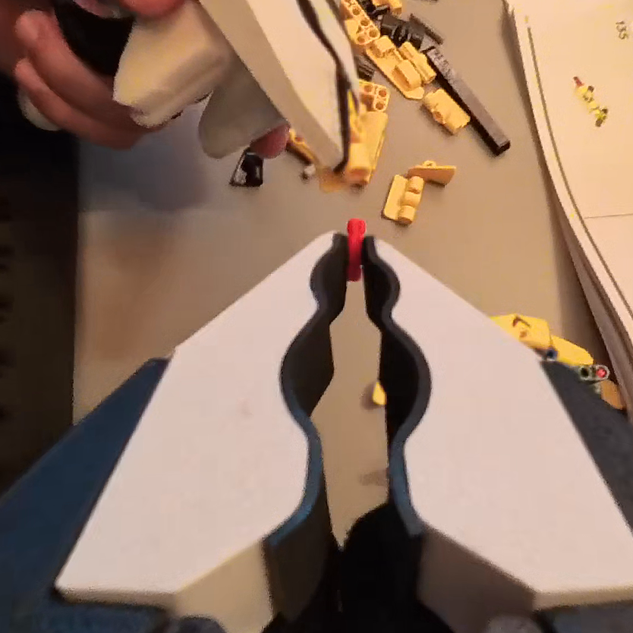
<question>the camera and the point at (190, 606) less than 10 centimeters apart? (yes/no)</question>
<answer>Yes.</answer>
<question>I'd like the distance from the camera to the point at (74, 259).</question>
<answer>Approx. 27.0 centimeters.</answer>
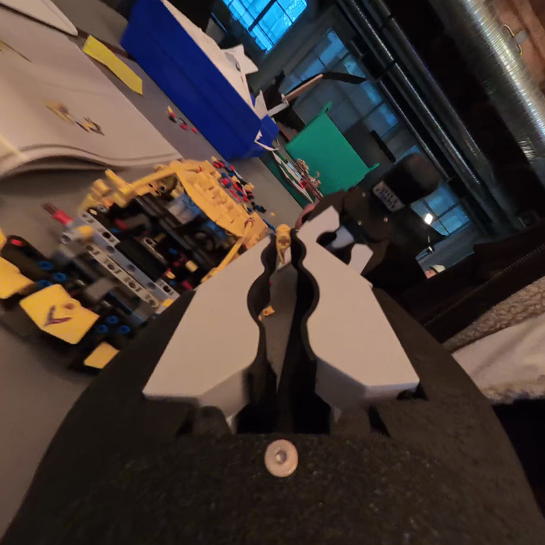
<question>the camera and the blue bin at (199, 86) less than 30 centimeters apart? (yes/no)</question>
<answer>No.</answer>
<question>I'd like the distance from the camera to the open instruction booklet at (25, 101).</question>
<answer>Approx. 20.1 centimeters.</answer>
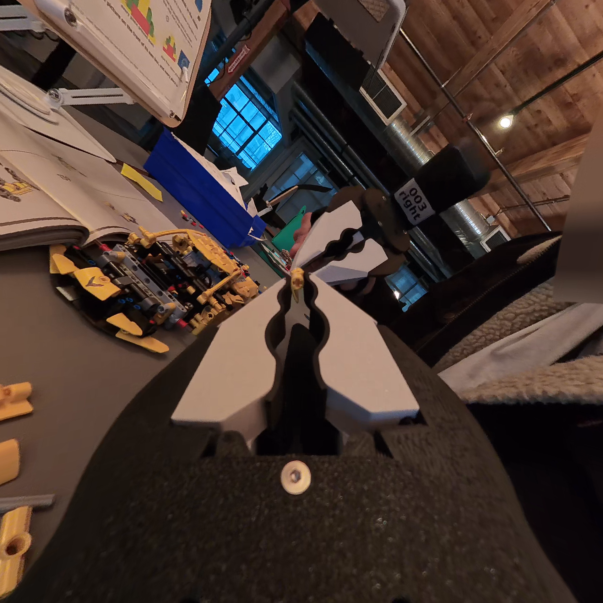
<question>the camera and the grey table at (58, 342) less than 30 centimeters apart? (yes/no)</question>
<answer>Yes.</answer>
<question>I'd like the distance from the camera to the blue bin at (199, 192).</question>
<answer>Approx. 59.7 centimeters.</answer>
